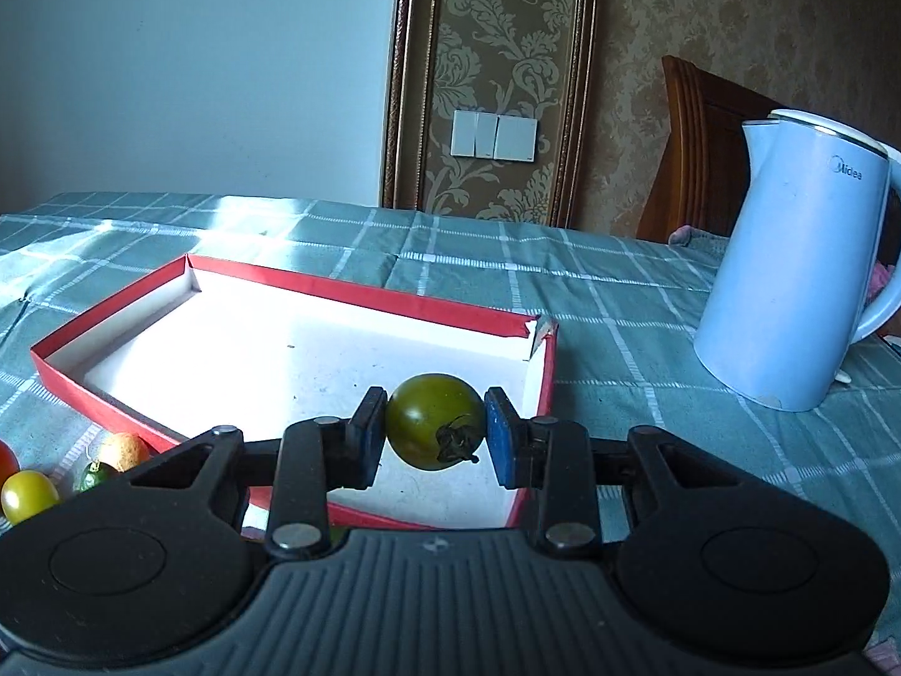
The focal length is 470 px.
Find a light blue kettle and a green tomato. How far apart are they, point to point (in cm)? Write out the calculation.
Light blue kettle: pixel (800, 272), depth ~ 27.5 cm
Green tomato: pixel (433, 421), depth ~ 12.0 cm
Gap across the image ~ 28.4 cm
Depth gap = 27.5 - 12.0 = 15.5 cm
Total distance = sqrt(gap across the image**2 + depth gap**2) = sqrt(28.4**2 + 15.5**2) = 32.4 cm
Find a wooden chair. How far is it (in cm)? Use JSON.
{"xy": [708, 151], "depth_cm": 92.3}
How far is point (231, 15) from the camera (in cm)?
73.5
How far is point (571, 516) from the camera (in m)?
0.060
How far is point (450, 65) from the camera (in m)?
0.808
